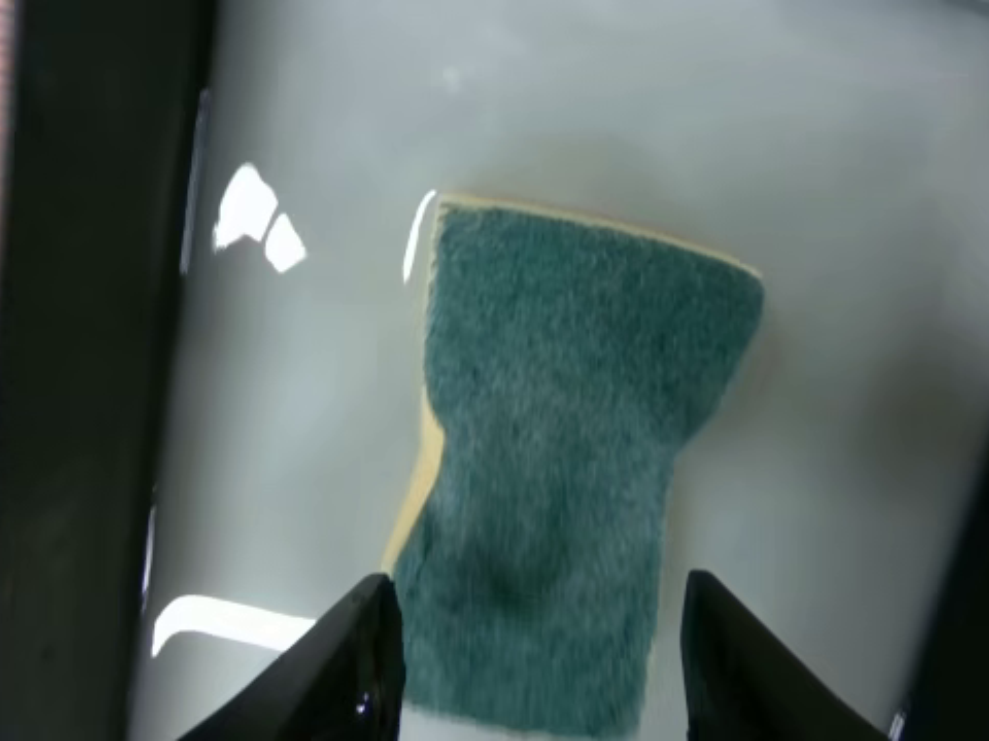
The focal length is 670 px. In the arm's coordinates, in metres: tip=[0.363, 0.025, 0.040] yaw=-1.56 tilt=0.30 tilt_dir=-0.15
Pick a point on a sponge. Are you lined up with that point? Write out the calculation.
Sponge: at (594, 320)
Spot straight below the gripper: (530, 553)
Gap right in the image ≈ 0.010 m
Gap up in the image ≈ 0.040 m
Image right, in the arm's axes = (cos(yaw), sin(yaw)) = (cos(-1.56), sin(-1.56)) = (0.011, -1.000)
Image up, in the arm's axes = (-sin(yaw), cos(yaw)) = (1.000, 0.011)
Move = gap right × image right + gap up × image up = 0.010 × (0.011, -1.000) + 0.040 × (1.000, 0.011) = (0.040, -0.010) m
Goal = tip + move = (0.363, 0.025) + (0.040, -0.010) = (0.403, 0.015) m
Length of the move = √(0.040² + (-0.010)²) = 0.041 m
Lined up (within 0.02 m)? 0.041 ≥ 0.02, so no
